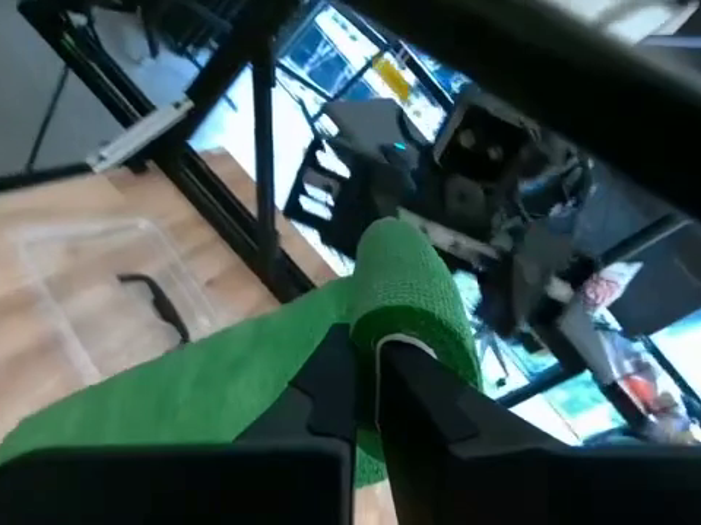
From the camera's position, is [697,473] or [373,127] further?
[373,127]

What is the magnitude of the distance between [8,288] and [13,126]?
1.404 m

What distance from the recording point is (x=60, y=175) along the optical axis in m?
0.505

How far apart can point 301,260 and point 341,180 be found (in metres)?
0.510

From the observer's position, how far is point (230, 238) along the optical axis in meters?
0.656

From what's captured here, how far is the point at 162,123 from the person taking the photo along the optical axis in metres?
0.587

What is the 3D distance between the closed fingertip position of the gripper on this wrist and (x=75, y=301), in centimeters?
41.2

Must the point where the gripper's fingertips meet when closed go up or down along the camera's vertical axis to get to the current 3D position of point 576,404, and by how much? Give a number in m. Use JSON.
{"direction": "down", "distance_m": 0.924}

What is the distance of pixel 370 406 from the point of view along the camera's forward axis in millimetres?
97

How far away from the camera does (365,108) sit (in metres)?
1.088

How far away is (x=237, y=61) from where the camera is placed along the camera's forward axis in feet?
1.869

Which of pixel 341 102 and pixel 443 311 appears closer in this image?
pixel 443 311

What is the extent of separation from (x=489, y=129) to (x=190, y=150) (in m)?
0.538

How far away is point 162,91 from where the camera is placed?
7.322ft

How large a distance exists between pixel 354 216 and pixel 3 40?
80.74 inches

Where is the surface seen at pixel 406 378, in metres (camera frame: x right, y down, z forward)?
(0.009, 0.019, 0.078)

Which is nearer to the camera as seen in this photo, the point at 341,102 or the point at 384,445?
the point at 384,445

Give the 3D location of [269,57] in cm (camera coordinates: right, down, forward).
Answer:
(-9.8, -24.8, 56.6)

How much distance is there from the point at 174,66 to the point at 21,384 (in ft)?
8.167

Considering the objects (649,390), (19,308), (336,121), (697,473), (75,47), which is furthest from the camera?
(649,390)

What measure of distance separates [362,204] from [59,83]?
1.960 m

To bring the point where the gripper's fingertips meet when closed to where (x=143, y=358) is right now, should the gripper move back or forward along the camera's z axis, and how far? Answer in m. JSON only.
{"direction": "forward", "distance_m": 0.337}

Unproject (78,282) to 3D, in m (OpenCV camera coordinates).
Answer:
(-0.264, 0.019, 0.442)

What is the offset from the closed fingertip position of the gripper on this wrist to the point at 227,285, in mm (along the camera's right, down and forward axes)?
(-163, 10, 492)

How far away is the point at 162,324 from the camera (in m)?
0.484

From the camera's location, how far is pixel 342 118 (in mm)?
936

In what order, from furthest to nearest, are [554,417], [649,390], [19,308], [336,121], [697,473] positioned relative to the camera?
[554,417]
[649,390]
[336,121]
[19,308]
[697,473]
